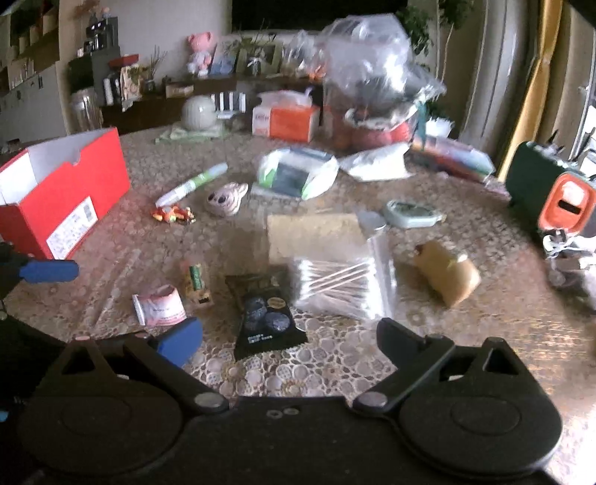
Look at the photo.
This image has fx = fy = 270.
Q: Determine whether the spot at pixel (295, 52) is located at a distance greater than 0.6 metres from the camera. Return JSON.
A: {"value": true}
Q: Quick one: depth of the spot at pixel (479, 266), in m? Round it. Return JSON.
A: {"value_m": 0.30}
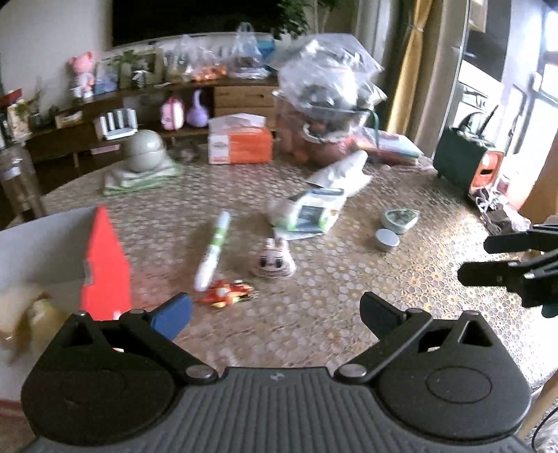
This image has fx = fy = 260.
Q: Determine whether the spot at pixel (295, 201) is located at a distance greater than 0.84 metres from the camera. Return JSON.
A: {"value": false}
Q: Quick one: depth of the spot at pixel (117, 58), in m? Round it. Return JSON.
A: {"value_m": 1.29}
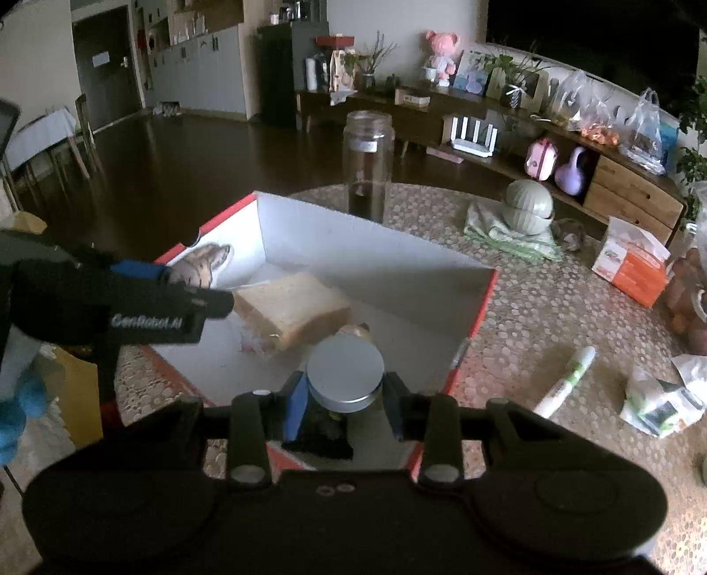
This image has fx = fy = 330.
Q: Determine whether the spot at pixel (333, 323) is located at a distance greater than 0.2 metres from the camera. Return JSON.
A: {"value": true}
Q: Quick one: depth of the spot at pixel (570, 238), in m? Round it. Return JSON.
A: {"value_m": 0.46}
